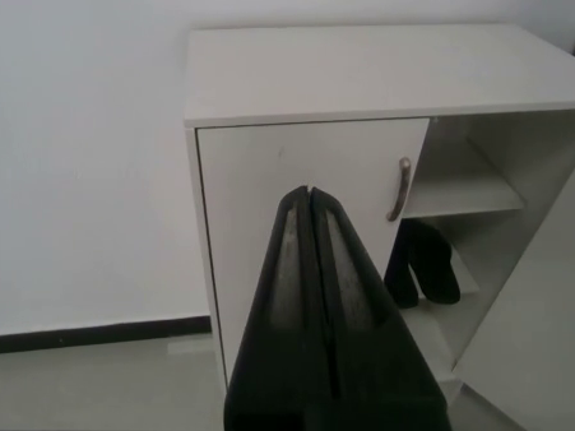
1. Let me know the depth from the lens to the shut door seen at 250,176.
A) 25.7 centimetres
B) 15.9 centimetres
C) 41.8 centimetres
C)
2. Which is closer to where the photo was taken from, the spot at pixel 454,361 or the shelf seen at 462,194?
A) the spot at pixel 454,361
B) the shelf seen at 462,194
B)
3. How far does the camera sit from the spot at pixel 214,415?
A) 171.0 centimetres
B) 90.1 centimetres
B)
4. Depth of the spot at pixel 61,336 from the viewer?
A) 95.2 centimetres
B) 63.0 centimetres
A)
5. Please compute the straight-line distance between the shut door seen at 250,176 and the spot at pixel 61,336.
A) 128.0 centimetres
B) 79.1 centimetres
B)
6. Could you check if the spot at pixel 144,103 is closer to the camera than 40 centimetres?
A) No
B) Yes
A)
